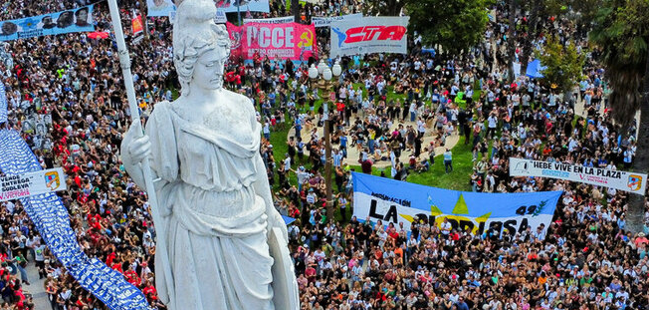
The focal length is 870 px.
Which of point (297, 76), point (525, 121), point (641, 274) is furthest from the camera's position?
point (297, 76)

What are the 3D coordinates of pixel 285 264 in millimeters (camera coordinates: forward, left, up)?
(7464, 335, -937)

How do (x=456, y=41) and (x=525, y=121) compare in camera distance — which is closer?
(x=525, y=121)

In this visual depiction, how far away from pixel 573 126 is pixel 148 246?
16.5 meters

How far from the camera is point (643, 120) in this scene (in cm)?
2189

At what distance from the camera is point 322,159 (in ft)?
87.4

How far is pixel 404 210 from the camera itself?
21.3 metres

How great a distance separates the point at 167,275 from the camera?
7277 mm

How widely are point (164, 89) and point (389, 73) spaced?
9.25m

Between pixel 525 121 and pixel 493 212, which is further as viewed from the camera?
pixel 525 121

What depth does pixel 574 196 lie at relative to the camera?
2258 centimetres

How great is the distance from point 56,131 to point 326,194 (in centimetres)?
1012

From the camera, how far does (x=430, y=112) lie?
1250 inches

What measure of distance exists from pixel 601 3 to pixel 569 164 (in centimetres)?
1671

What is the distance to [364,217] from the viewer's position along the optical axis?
71.6 ft

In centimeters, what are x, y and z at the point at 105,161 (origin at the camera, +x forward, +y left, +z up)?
(2562, 641, -20)

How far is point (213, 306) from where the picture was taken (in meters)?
7.23

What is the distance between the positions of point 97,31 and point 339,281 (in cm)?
2750

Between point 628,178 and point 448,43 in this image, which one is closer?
point 628,178

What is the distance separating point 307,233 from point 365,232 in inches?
70.7

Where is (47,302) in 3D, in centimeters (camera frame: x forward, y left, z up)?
(2030, 638, -339)

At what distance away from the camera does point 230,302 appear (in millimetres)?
7300

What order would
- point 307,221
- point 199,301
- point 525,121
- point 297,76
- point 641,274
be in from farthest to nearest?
point 297,76
point 525,121
point 307,221
point 641,274
point 199,301
